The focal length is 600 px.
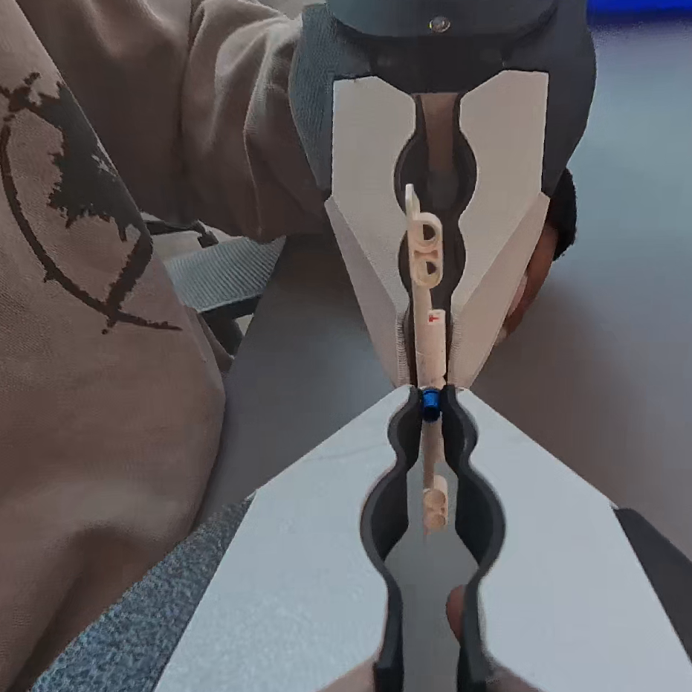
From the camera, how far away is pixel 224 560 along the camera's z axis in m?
0.084

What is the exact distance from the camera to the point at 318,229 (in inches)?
15.34

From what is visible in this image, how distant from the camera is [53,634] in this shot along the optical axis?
0.746 feet

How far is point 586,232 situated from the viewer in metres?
0.284

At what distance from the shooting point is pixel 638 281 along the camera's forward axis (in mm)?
247

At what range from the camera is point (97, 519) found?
0.240 m

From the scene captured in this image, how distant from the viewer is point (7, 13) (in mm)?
297
